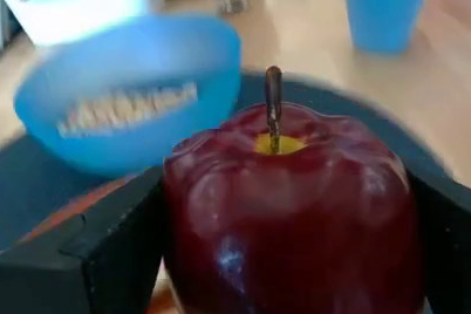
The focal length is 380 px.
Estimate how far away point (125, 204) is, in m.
0.079
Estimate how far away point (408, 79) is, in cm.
33.6
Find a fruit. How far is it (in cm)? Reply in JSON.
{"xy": [293, 247], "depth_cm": 7.4}
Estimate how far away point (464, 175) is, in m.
0.245
